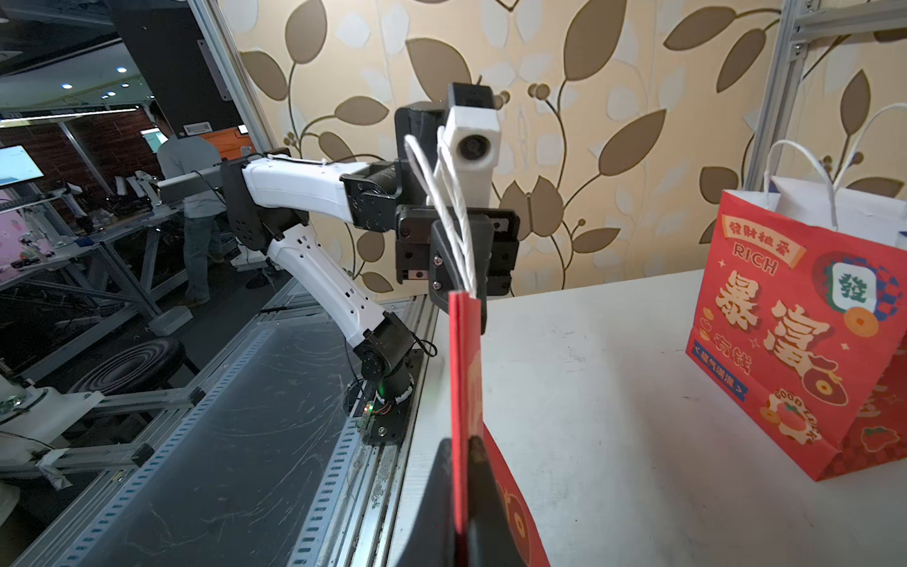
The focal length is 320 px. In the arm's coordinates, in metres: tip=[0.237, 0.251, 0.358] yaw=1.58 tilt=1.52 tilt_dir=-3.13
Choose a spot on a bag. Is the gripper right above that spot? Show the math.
Bag: pixel (798, 337)
Where the gripper would land: below the image
Offset right in the image ≈ 0.335 m
Offset up in the image ≈ 0.217 m
Image right, in the arm's axes = (cos(yaw), sin(yaw)) = (cos(1.58), sin(1.58)) = (-0.009, 1.000)
Image up, in the arm's axes = (-sin(yaw), cos(yaw)) = (-1.000, -0.009)
Move = offset right × image right + offset up × image up = 0.335 × (-0.009, 1.000) + 0.217 × (-1.000, -0.009) = (-0.220, 0.333) m
New position = tip + move = (0.237, 0.251) + (-0.220, 0.333) = (0.017, 0.584) m
Distance to move = √((-0.220)² + 0.333²) = 0.399 m
Lined up (within 0.02 m)? 0.399 ≥ 0.02, so no
